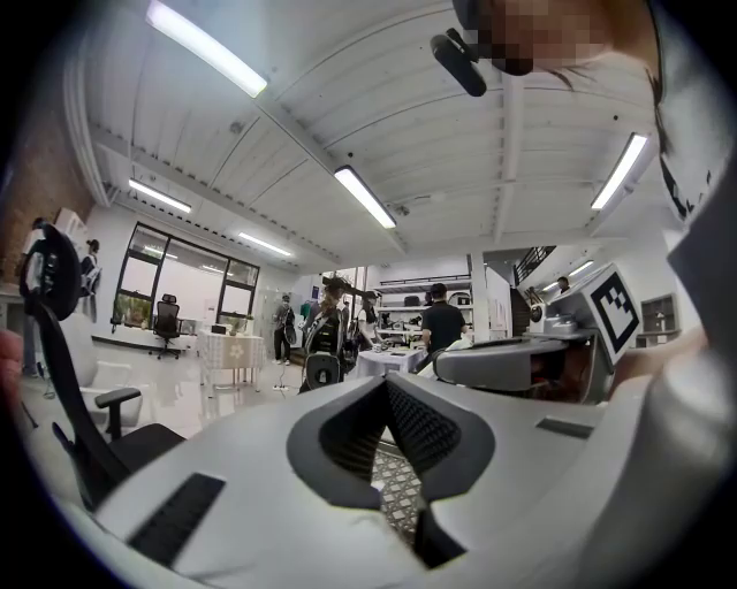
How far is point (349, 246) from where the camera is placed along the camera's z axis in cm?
376.4

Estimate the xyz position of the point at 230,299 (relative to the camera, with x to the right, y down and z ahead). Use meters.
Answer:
(-3.454, 0.207, 3.382)

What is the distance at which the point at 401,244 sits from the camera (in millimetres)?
3272

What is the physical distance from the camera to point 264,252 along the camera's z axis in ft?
12.98

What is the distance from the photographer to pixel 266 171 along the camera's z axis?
165.2cm

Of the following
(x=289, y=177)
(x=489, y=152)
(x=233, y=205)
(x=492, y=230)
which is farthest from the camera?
(x=492, y=230)

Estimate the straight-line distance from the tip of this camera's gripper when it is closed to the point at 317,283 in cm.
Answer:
516.9

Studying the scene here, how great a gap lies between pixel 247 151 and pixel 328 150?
3.087ft

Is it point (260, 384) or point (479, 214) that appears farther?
point (479, 214)

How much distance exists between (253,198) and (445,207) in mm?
2846

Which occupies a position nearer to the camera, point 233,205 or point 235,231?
point 233,205

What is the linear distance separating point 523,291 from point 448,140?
21.096 ft

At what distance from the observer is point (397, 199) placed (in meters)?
2.18

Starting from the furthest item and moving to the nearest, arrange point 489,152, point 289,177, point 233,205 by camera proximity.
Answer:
point 233,205 → point 289,177 → point 489,152

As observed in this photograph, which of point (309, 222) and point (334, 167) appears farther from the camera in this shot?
point (309, 222)

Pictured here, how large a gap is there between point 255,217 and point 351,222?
1674 mm

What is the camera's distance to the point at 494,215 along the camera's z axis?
2.30m

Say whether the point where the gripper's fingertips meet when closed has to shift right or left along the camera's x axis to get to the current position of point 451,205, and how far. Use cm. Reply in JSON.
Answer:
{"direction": "right", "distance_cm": 106.8}

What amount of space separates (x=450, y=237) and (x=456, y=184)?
136.9cm

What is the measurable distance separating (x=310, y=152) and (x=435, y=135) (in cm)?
117.1

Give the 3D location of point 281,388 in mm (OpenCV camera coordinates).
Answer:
(-1328, 1361, 2047)

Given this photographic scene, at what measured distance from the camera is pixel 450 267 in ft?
15.92

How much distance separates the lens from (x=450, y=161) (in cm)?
152.1

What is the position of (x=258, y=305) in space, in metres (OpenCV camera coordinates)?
(-2.871, 0.352, 3.714)

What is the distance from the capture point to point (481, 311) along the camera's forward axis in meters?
2.56

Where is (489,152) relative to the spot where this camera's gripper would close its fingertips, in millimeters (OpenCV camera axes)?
(1152, -1482, 1188)

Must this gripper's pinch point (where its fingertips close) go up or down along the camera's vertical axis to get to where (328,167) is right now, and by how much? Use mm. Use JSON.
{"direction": "up", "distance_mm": 1303}
